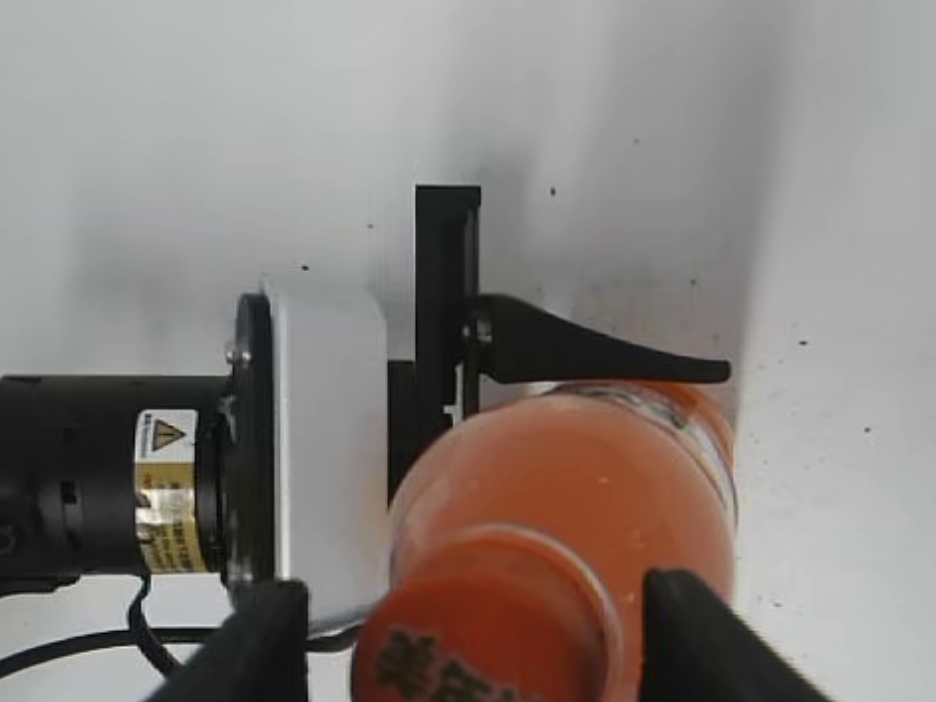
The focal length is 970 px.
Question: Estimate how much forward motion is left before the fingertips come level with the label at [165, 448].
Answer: Looks like 0.128 m.

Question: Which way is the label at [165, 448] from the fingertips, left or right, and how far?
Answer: Roughly 0.076 m to the left for the label at [165, 448].

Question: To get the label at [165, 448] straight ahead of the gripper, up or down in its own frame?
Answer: To aim directly at the label at [165, 448], the end effector must shift, in its own frame, down.

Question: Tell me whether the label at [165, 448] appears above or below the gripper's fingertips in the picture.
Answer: In the picture, the label at [165, 448] is above the gripper's fingertips.

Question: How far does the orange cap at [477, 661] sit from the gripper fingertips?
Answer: I'd put it at 0.012 m.

